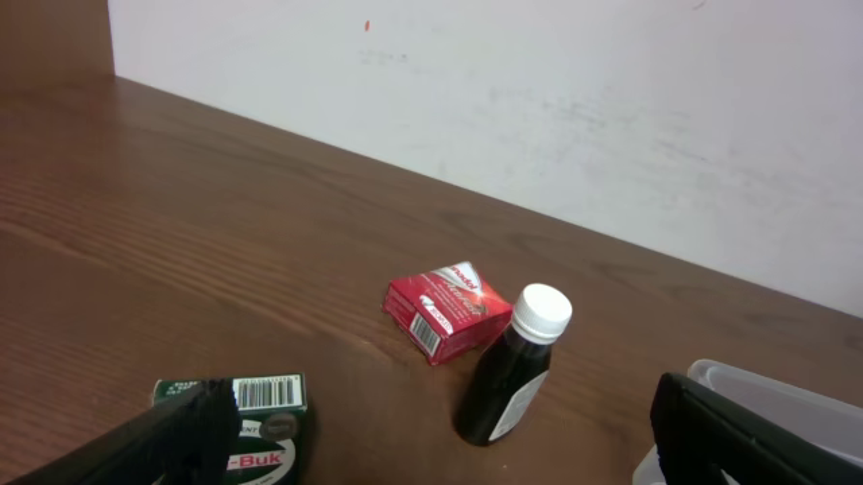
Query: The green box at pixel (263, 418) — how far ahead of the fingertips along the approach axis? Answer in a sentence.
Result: Along the gripper's pointing direction, the green box at pixel (263, 418) lies ahead of the fingertips by 7.5 centimetres.
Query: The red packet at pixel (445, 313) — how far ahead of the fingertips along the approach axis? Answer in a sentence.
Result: Along the gripper's pointing direction, the red packet at pixel (445, 313) lies ahead of the fingertips by 20.3 centimetres.
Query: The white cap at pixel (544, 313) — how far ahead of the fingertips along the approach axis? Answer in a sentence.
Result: Along the gripper's pointing direction, the white cap at pixel (544, 313) lies ahead of the fingertips by 12.9 centimetres.
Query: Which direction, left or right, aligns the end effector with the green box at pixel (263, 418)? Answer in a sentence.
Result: The side of the gripper that the green box at pixel (263, 418) is on is the left.
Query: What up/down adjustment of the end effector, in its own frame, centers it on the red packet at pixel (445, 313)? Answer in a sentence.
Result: The up/down offset of the red packet at pixel (445, 313) from the tool axis, in the tool frame, is 12.0 centimetres down.
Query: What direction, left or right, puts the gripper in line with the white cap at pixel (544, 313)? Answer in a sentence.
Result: For alignment with the white cap at pixel (544, 313), the direction of travel is right.
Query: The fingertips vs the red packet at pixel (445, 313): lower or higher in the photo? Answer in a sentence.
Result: The fingertips are lower in the photo.
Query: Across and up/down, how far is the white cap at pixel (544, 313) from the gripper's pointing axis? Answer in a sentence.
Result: The sideways and vertical offset from the gripper's axis to the white cap at pixel (544, 313) is 6.1 centimetres right and 6.8 centimetres down.
